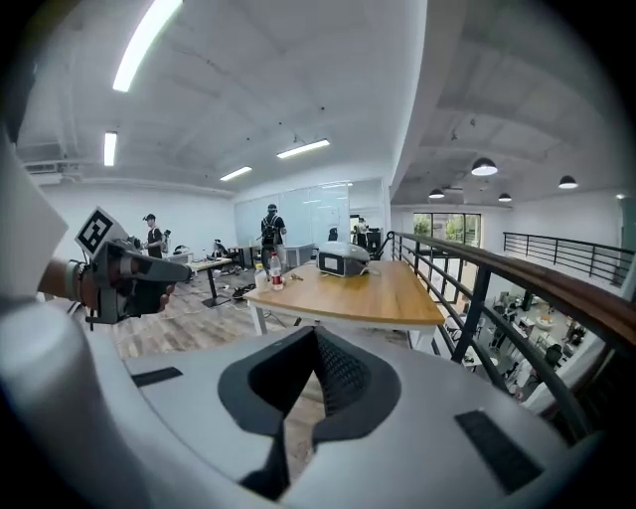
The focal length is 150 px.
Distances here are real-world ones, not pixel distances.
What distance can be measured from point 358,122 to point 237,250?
5587mm

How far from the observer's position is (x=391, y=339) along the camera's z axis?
4.329 feet

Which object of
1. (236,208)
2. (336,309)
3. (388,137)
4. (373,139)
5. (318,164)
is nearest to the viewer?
(336,309)

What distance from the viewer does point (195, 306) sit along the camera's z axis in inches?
85.02

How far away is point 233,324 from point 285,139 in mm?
4514

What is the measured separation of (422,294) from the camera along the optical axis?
2.151 ft

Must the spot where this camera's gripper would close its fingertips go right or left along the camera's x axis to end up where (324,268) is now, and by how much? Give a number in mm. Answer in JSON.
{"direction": "right", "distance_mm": 70}

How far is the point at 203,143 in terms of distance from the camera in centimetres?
305.2

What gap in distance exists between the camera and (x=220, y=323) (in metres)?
1.734

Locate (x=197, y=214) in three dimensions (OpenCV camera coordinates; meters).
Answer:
(-4.245, -1.399, 4.446)

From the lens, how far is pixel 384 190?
3458 mm

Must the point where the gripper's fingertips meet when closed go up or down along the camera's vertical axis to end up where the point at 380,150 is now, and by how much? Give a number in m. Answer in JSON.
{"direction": "up", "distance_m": 2.723}

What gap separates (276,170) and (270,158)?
1.549ft

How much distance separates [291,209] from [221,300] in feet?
10.743

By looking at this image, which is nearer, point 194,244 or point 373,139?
point 373,139

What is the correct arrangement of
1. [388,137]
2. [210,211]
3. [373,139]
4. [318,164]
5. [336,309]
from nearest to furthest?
[336,309] → [388,137] → [373,139] → [318,164] → [210,211]

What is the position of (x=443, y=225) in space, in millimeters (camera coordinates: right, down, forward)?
(5524, -1228, 5323)

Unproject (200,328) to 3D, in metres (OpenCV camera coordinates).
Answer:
(-1.537, 0.995, 1.573)

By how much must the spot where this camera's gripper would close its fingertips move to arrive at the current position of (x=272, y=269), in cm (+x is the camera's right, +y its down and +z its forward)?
(-25.8, 4.7, 78.3)

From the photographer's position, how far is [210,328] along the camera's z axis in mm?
1595

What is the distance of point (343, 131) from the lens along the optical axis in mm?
3197

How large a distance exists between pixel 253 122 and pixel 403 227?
6.375 m

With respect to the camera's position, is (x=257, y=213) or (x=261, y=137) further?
(x=257, y=213)

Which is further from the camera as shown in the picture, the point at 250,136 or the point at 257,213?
the point at 257,213

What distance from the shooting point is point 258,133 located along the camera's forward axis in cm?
321.5

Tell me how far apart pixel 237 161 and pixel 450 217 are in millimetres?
8742

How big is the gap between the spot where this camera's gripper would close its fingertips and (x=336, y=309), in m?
0.574
